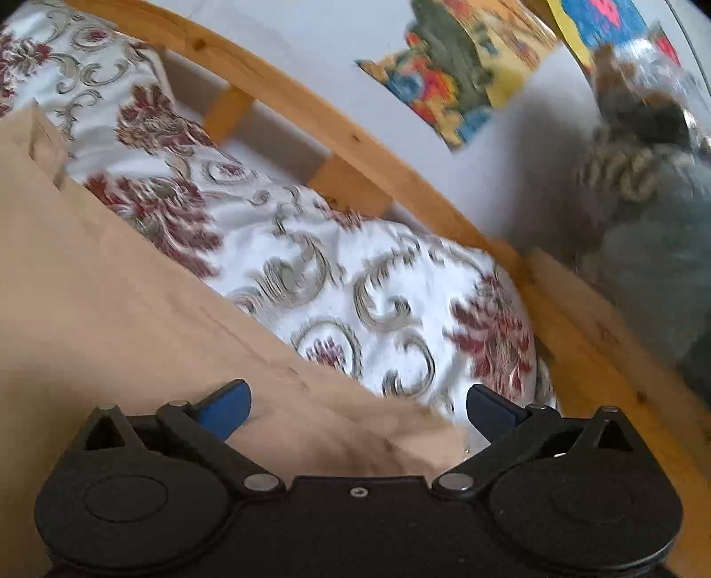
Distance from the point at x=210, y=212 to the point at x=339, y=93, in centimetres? It comes to 32.3 cm.
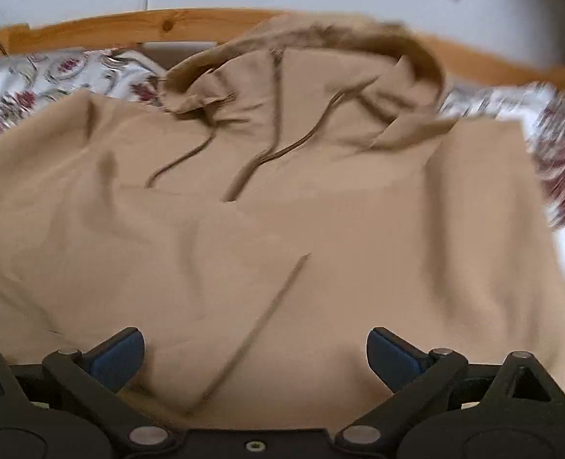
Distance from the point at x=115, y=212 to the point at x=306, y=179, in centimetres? It comes to 16.6 cm.
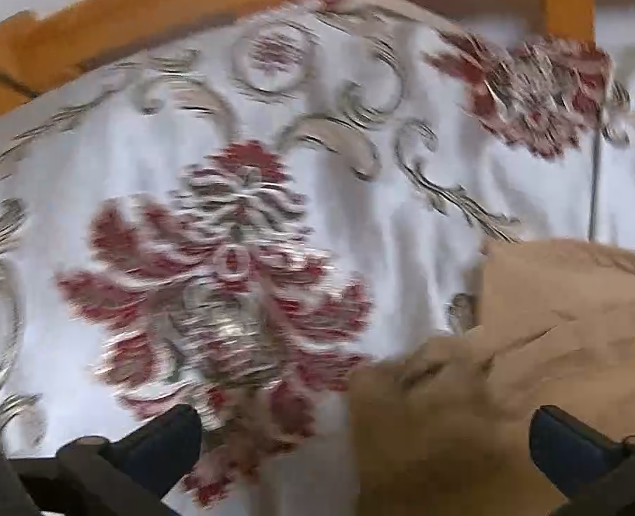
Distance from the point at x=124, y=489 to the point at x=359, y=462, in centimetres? It comes to 15.8 cm.
